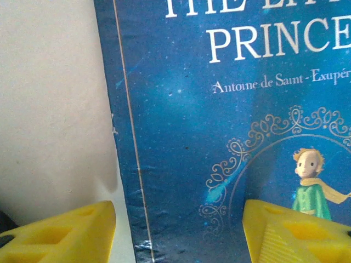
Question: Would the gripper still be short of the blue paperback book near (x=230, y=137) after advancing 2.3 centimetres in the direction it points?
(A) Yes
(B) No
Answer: (B) No

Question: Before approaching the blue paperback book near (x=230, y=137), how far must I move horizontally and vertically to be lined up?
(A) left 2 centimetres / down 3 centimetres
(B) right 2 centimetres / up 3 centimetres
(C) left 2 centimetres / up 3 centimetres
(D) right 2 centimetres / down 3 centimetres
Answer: (B) right 2 centimetres / up 3 centimetres

